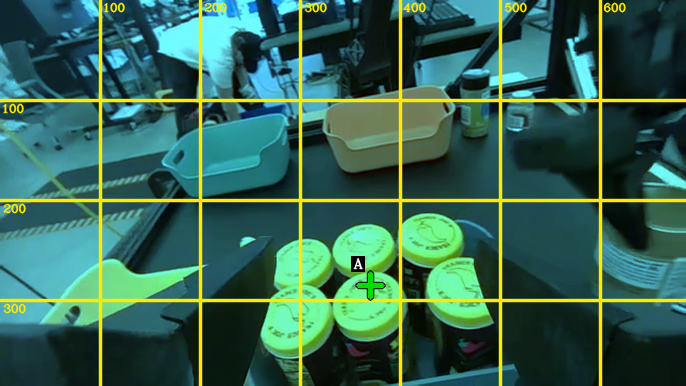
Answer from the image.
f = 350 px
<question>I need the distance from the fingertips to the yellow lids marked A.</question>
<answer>roughly 14.2cm</answer>
